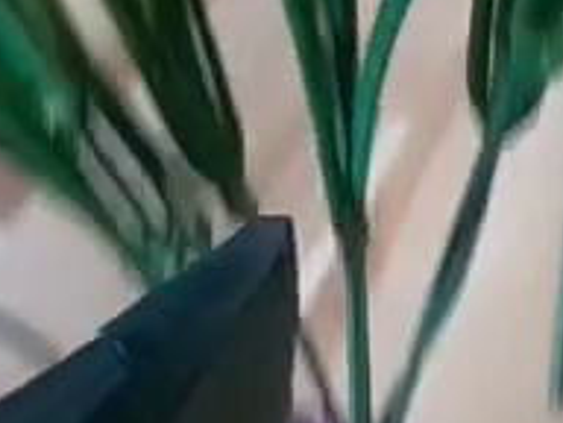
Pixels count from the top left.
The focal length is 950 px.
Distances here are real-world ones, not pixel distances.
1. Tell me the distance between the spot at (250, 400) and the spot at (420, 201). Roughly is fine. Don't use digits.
twenty-five centimetres
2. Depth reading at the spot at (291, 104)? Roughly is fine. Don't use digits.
thirty-three centimetres
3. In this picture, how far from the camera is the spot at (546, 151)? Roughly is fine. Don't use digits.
thirty-five centimetres
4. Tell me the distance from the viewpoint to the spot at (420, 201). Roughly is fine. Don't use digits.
thirty-three centimetres
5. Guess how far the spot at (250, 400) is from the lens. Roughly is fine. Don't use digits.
eight centimetres
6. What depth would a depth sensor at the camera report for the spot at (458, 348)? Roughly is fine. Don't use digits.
thirty centimetres
